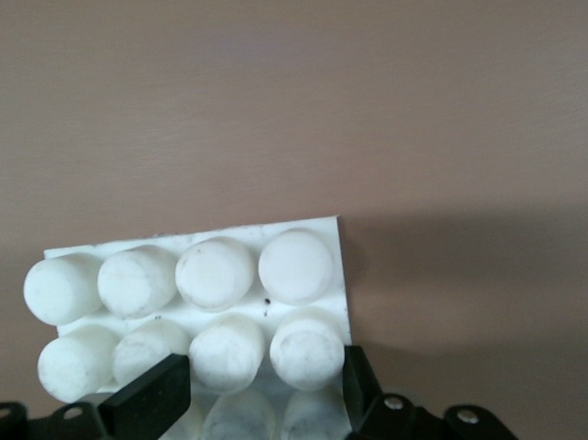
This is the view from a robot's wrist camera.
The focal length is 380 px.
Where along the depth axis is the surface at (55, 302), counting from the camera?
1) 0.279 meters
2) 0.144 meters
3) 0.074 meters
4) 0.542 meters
2
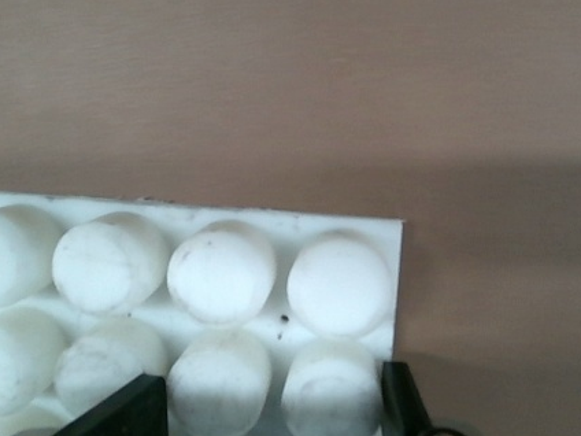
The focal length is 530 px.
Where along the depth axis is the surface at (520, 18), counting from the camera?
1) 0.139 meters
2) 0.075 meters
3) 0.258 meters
1
